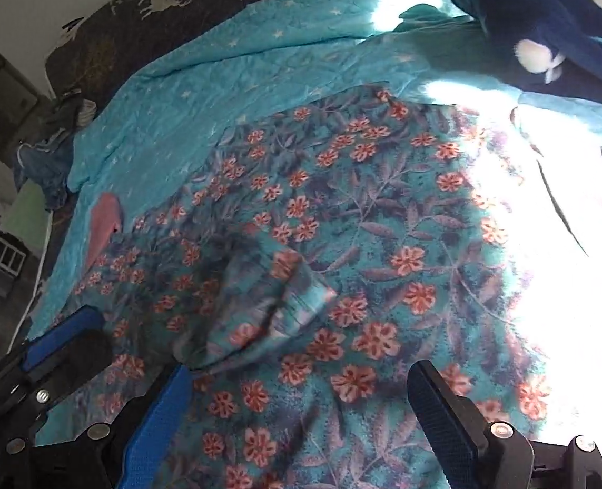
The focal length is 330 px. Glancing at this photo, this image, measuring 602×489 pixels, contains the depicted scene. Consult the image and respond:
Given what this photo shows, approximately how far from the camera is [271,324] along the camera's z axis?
176mm

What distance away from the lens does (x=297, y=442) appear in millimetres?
132

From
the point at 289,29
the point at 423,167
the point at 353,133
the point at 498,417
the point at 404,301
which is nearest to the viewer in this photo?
the point at 498,417

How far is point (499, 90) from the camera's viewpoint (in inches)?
7.65

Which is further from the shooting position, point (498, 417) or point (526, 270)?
point (526, 270)

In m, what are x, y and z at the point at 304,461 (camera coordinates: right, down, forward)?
(0.002, 0.099, 0.125)

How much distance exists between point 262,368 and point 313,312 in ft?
0.133

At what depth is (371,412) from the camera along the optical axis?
125 millimetres

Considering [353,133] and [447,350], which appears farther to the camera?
[353,133]

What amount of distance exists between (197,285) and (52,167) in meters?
1.113

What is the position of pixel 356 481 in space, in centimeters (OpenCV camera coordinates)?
(2.4, 10.0, 11.0)

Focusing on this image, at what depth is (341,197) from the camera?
212mm

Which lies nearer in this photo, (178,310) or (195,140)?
(178,310)

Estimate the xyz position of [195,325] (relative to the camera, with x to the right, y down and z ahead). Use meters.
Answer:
(-0.071, 0.053, 0.203)

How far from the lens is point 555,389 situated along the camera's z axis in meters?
0.091

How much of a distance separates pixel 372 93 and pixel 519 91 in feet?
0.414

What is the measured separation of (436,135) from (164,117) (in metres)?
0.708

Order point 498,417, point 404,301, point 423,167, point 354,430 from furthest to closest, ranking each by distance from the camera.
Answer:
point 423,167, point 404,301, point 354,430, point 498,417

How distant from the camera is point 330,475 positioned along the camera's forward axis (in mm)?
116

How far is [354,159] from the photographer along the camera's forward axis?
0.738ft

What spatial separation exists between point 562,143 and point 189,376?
9.30 inches

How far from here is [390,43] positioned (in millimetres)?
327

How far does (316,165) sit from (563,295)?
0.188 metres
